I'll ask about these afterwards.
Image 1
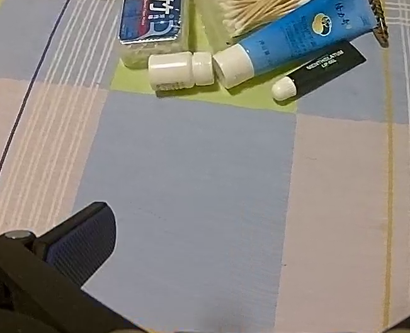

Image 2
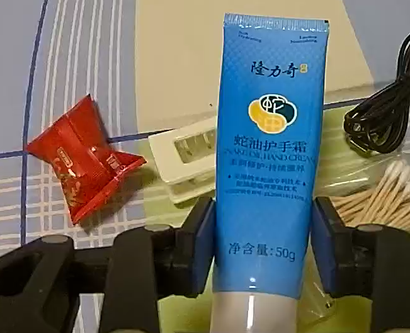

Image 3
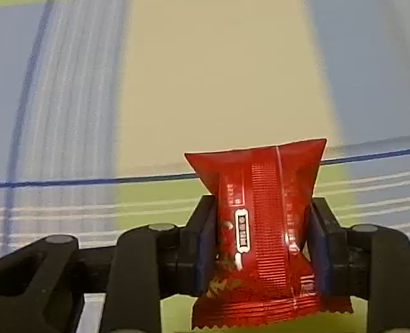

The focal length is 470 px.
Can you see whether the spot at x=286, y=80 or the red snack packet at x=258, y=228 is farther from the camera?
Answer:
spot at x=286, y=80
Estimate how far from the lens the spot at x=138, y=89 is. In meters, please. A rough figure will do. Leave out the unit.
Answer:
0.32
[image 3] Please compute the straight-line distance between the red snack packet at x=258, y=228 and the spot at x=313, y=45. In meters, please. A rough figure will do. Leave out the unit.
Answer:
0.23
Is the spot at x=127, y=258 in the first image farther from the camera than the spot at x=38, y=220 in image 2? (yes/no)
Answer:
Yes
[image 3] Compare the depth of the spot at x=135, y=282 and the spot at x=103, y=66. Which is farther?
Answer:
spot at x=103, y=66
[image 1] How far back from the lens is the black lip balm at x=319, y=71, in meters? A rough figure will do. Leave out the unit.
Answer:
0.34
